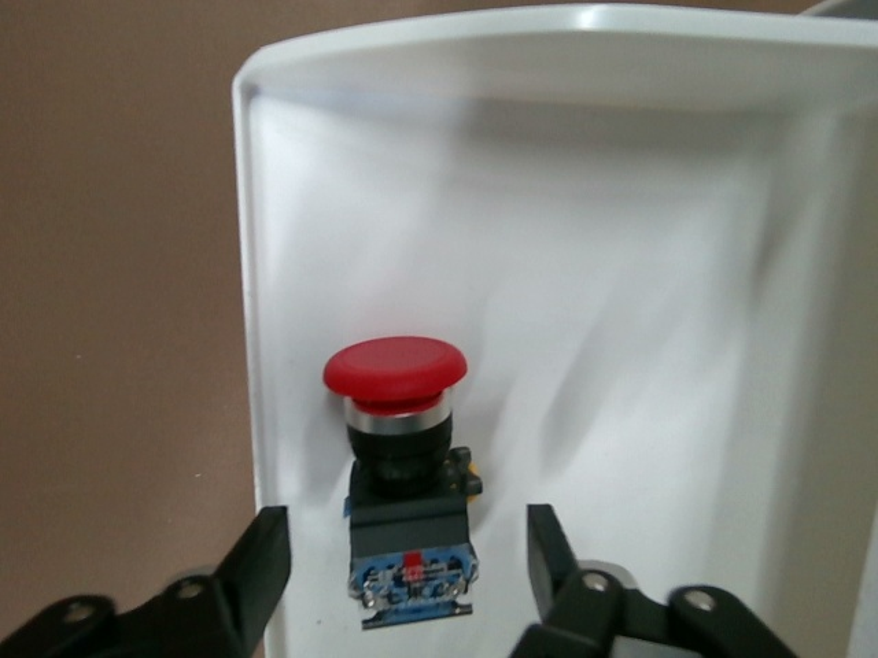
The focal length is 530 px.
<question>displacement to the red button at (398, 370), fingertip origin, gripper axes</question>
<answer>left: 0.0 centimeters, then up: 5.3 centimeters, then back: 2.4 centimeters</answer>
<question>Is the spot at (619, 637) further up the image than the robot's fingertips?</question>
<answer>no</answer>
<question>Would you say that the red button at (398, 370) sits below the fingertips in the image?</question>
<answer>no</answer>
